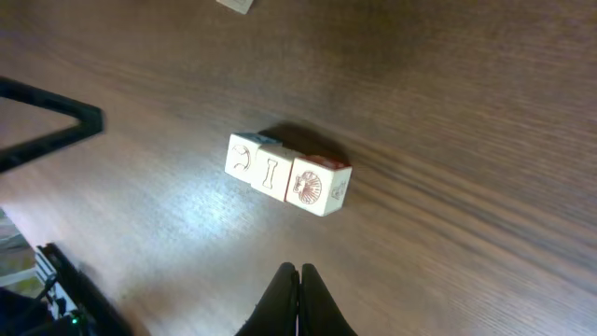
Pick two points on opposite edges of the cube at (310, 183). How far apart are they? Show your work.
Physical size ~ 3.8 cm
Edge pixels: (290, 177), (345, 193)
Apparent size = sqrt((345 - 290)**2 + (193 - 177)**2) = 57 px
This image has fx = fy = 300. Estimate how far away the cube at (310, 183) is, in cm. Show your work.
Depth = focal length * physical size / apparent size = 300 * 3.8 / 57 = 20.0 cm
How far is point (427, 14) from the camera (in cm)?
16.9
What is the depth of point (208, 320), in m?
0.309
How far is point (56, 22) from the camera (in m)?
0.451
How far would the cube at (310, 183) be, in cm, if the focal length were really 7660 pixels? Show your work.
Depth = focal length * physical size / apparent size = 7660 * 3.8 / 57 = 510.7 cm
